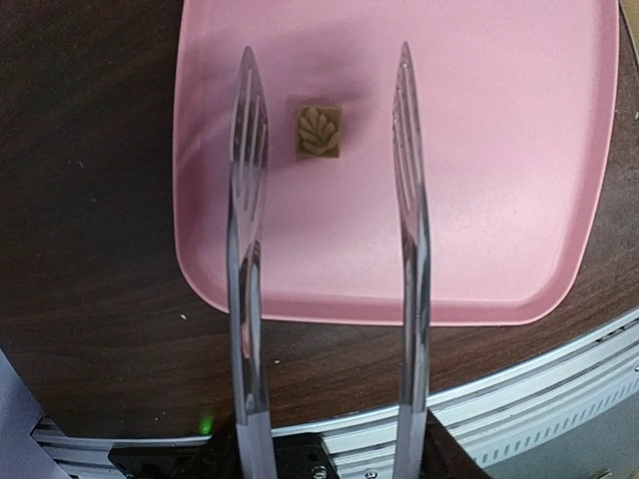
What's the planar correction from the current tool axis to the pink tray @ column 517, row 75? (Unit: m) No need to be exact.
right by 0.09 m, up by 0.11 m
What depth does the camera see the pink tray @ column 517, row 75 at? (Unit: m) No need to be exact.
0.13 m
